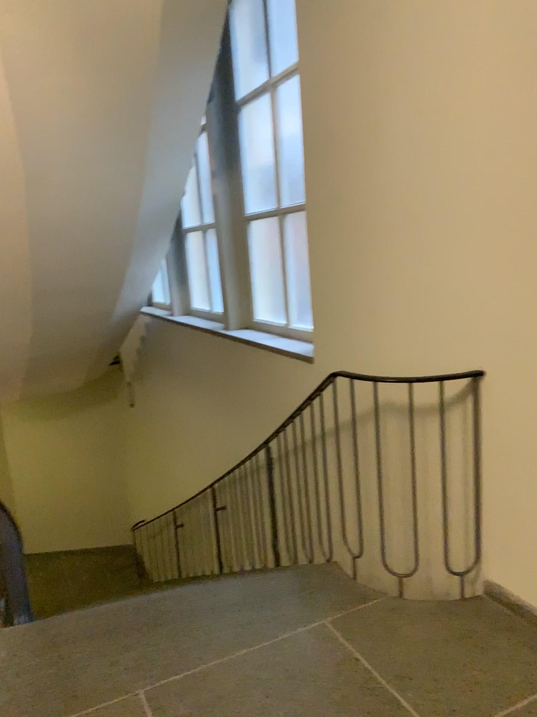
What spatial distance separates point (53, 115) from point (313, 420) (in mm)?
2300

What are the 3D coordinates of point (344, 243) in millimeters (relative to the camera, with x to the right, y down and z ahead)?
(394, -549, 3051)

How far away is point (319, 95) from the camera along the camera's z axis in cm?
306

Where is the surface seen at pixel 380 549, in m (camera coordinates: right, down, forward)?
(0.59, 1.03, 3.09)

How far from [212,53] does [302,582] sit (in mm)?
2780

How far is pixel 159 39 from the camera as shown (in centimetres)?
311

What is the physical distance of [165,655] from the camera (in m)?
2.16

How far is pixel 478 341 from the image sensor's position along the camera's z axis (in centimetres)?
227

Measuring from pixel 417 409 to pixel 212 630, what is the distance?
49.7 inches

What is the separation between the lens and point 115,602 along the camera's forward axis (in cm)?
253

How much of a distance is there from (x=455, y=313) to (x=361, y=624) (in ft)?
4.10

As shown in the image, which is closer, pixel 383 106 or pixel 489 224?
pixel 489 224

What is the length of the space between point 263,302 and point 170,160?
1.42m

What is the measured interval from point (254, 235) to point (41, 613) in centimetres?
322

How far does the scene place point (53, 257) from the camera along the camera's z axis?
4.61 meters

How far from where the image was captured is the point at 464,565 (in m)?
2.50

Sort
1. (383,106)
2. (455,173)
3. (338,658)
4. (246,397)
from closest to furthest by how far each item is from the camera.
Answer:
(338,658) < (455,173) < (383,106) < (246,397)

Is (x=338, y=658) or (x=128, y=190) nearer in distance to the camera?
(x=338, y=658)

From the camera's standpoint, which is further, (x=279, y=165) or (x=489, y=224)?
(x=279, y=165)

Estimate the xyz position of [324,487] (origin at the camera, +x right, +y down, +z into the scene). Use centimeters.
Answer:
(30, 71, 308)

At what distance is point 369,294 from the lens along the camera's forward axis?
2904 millimetres

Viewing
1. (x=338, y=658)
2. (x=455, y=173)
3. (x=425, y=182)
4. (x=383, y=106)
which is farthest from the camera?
(x=383, y=106)

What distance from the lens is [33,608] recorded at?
101 inches
